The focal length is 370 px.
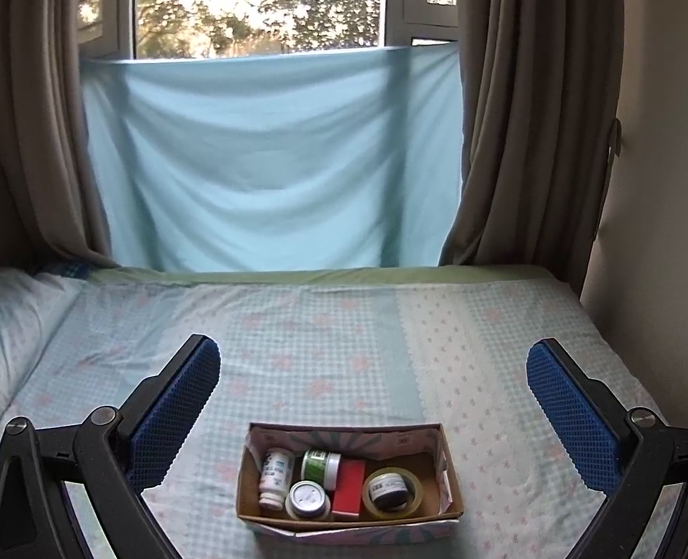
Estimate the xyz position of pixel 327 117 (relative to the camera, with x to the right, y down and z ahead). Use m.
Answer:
(-0.054, -0.478, 1.015)

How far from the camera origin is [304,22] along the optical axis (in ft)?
2.931

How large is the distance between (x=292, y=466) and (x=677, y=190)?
1.040 m

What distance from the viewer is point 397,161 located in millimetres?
1093

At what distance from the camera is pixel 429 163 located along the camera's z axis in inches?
43.30

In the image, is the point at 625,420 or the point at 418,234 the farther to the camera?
the point at 418,234

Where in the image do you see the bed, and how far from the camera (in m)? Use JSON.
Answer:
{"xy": [316, 346], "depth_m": 0.823}

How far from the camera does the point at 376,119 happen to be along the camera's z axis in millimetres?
1020

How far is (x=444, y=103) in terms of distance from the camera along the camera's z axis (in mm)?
988

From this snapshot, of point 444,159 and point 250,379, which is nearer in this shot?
point 250,379

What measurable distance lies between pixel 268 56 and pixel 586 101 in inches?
37.22

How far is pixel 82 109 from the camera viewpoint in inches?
34.55

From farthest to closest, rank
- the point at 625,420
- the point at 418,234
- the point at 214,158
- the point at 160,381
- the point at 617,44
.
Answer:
the point at 418,234 → the point at 214,158 → the point at 617,44 → the point at 160,381 → the point at 625,420

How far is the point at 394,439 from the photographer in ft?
1.838

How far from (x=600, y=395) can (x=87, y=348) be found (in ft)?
3.387

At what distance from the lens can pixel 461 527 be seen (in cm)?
47.0

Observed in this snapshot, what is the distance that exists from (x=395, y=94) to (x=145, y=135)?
82.5 centimetres

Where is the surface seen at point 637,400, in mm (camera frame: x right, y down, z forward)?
(637, 298, 586)
